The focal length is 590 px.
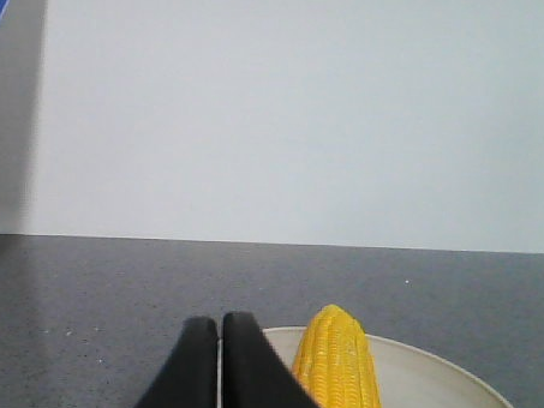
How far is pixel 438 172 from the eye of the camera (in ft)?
2.38

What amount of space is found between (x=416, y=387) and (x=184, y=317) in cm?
18.6

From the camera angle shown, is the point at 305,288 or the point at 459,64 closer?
the point at 305,288

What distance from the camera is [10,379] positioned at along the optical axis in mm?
361

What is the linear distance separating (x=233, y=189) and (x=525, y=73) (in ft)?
1.17

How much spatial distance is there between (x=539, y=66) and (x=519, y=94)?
3.6 cm

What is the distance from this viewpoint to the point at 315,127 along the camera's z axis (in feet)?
2.30

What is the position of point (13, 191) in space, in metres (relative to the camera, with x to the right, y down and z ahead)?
(-0.304, -0.015, 0.676)

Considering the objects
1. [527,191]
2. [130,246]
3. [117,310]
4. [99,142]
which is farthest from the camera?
[527,191]

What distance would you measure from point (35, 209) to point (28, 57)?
17.6 centimetres

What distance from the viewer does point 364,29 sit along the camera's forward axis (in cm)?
68.0

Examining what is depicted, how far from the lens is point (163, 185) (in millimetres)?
697

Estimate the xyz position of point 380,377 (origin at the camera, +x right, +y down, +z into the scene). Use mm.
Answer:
(70, 114, 399)

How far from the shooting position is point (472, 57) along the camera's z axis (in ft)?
2.29

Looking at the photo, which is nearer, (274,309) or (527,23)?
(274,309)

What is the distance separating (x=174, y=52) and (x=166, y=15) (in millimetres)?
41

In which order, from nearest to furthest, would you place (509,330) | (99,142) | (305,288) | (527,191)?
1. (509,330)
2. (305,288)
3. (99,142)
4. (527,191)

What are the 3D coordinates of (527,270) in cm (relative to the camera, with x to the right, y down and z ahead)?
(27.9, 7.3, 68.4)

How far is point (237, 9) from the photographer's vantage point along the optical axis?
26.02 inches

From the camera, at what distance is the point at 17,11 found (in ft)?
2.08

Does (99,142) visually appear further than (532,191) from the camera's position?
No

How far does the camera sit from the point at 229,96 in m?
0.68

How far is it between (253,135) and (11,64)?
0.29m
